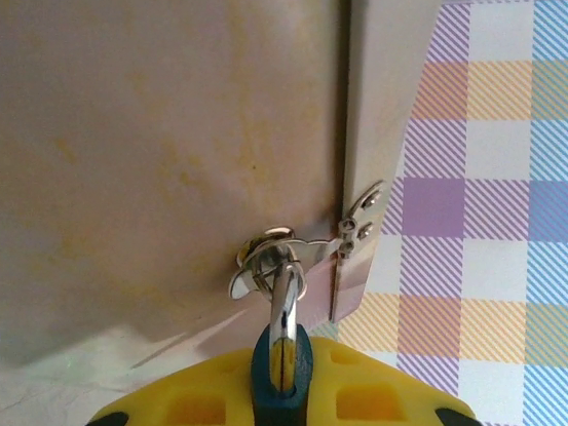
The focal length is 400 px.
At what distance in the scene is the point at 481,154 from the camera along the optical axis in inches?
23.61

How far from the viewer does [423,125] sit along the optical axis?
613mm

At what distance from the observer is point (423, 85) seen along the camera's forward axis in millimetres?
616

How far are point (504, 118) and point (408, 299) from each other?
0.30 metres

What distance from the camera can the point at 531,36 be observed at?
0.60 meters

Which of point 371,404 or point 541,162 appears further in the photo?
point 541,162

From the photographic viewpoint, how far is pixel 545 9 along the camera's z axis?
23.47 inches

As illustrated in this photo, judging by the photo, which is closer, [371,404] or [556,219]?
[371,404]

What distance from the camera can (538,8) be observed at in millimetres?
598

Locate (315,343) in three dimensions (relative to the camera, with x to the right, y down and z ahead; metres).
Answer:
(0.007, 0.029, 0.089)

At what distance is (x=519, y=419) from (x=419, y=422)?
65.8 cm

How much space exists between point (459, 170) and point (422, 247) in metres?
0.13

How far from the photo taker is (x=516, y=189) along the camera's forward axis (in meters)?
0.59

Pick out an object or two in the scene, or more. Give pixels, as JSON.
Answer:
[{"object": "padlock", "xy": [280, 361]}, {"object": "hasp", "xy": [275, 258]}]

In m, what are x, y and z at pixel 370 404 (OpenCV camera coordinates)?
(0.015, 0.034, 0.071)

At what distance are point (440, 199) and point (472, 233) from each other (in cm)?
6.8

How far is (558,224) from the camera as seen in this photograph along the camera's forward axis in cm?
58.0
